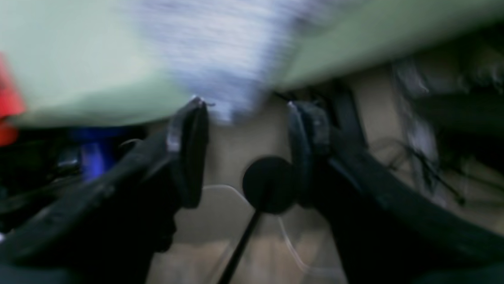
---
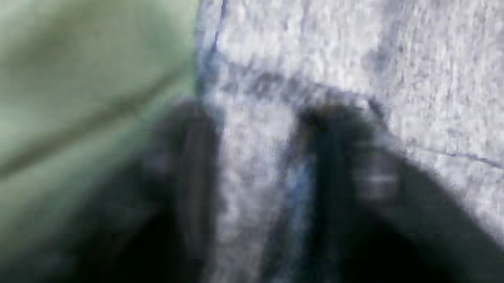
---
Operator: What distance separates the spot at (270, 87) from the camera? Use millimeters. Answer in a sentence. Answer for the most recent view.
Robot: The spot at (270, 87) sits 111 millimetres from the camera.
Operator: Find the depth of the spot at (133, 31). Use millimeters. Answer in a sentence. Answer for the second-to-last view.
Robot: The spot at (133, 31) has a depth from the camera of 164 millimetres.
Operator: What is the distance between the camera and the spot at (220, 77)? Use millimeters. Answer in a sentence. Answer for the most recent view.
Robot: Measured from the camera, the spot at (220, 77) is 109 millimetres away.
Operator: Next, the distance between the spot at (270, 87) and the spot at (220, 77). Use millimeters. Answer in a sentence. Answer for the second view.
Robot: From the spot at (270, 87) to the spot at (220, 77) it is 12 millimetres.
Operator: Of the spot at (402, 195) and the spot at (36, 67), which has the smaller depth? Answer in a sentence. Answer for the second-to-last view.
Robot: Looking at the spot at (402, 195) and the spot at (36, 67), the camera sits closer to the spot at (402, 195).
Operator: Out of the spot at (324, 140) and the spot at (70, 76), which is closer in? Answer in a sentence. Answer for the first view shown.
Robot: Between the spot at (324, 140) and the spot at (70, 76), the one closer to the camera is the spot at (324, 140).
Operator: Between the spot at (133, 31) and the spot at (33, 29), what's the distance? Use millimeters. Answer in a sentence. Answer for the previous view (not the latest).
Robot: The spot at (33, 29) lies at a distance from the spot at (133, 31) of about 97 millimetres.
